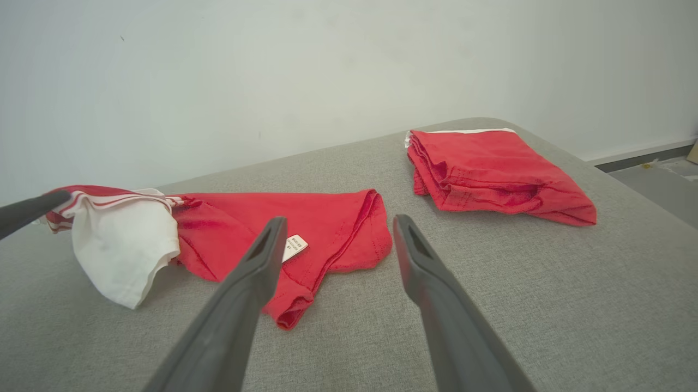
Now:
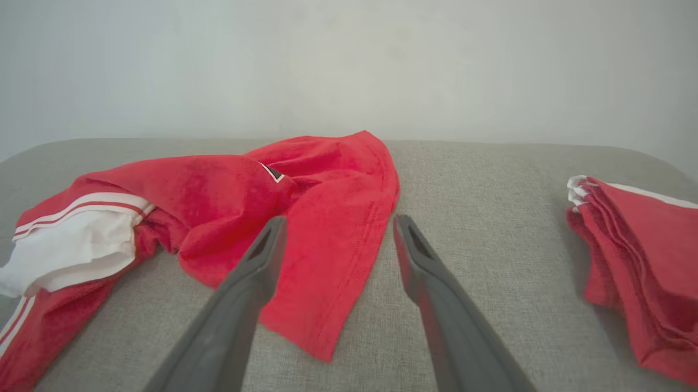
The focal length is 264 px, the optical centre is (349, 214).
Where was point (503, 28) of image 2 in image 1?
[362, 61]
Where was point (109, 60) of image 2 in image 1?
[61, 146]
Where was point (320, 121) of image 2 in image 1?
[252, 156]
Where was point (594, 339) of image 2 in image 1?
[423, 212]
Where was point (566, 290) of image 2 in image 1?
[407, 194]
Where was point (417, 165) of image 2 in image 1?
[319, 159]
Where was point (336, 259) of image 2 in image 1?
[262, 216]
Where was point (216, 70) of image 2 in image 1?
[158, 134]
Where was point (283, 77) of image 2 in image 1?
[214, 128]
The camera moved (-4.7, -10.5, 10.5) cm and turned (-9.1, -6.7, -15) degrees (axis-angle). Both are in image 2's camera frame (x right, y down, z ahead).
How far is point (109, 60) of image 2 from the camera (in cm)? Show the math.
Same point in image 1: (61, 146)
Lens distortion: too large to triangulate
Estimated depth ~ 49.5 cm
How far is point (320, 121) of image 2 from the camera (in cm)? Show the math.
Same point in image 1: (252, 156)
Lens distortion: small
Without the rotation = (252, 156) rotated by (9.1, 6.7, 15) degrees = (305, 93)
Disparity in y = 93 - 121 = -28 px
Pixels from centre = 93 - 214 = -121 px
Depth = (focal length * move down - pixels from centre * move ahead) / disparity = (264 * (-10.5) - (-121) * 10.5) / (-28) = (-2772 - (-1270.5)) / (-28) = -1501.5 / (-28) = 53.6 cm
